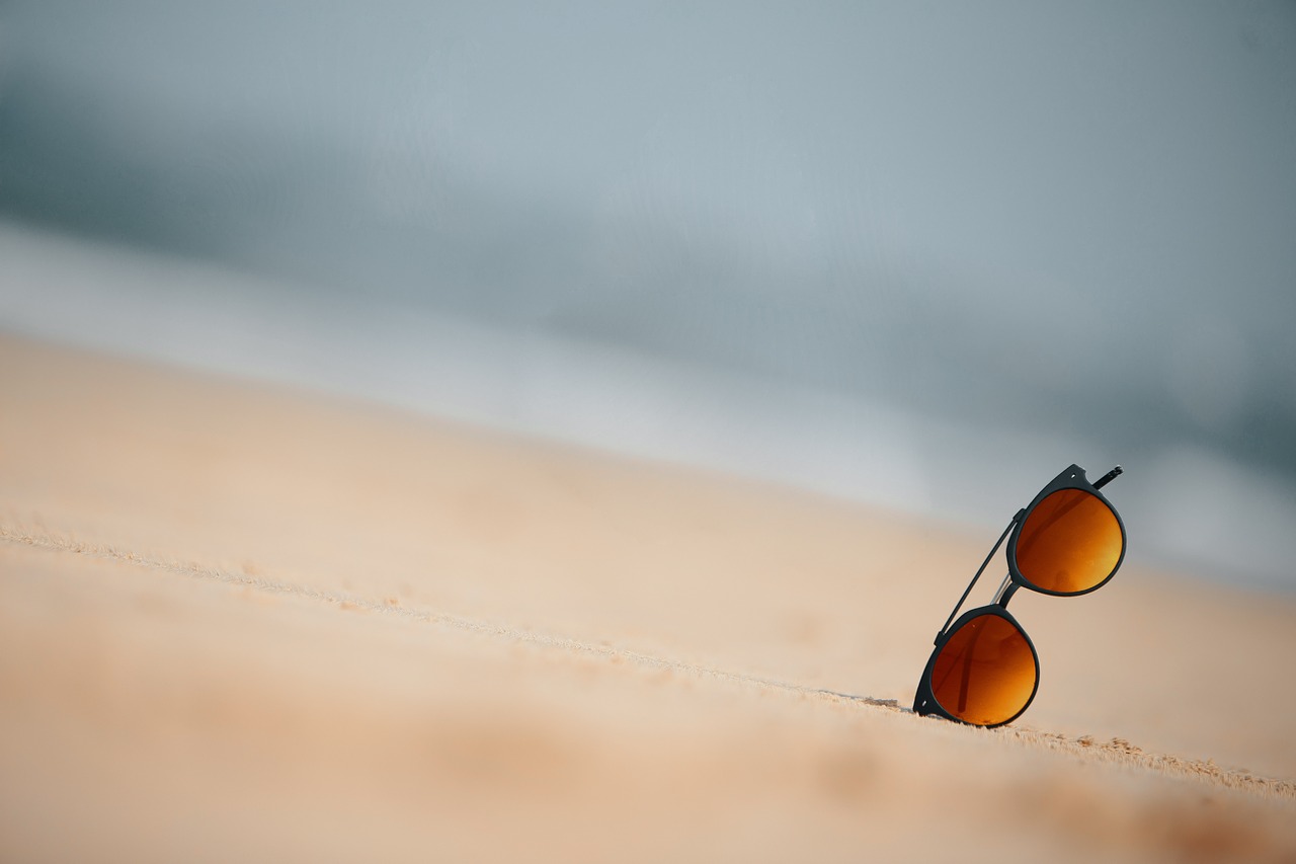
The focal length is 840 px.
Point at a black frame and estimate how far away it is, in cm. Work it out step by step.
Position in the image: (1009, 590)
Edges: (926, 714), (1116, 467)
Span in pixels = √((1116 − 926)² + (714 − 467)²) = 312 px
True span ≈ 13.9 cm
Distance from the camera = focal length × true span / span in pixels = 840 × 13.9 / 312 = 37.4 cm
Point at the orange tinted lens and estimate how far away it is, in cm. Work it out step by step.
Position in the image: (985, 673)
Edges: (964, 721), (1005, 619)
Span in pixels = √((1005 − 964)² + (721 − 619)²) = 110 px
True span ≈ 4.7 cm
Distance from the camera = focal length × true span / span in pixels = 840 × 4.7 / 110 = 35.9 cm
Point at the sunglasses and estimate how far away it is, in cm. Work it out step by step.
Position in the image: (1036, 563)
Edges: (948, 719), (1116, 467)
Span in pixels = √((1116 − 948)² + (719 − 467)²) = 303 px
True span ≈ 13.3 cm
Distance from the camera = focal length × true span / span in pixels = 840 × 13.3 / 303 = 36.9 cm
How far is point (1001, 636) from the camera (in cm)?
36.0
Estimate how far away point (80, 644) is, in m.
0.196
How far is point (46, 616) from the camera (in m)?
0.201
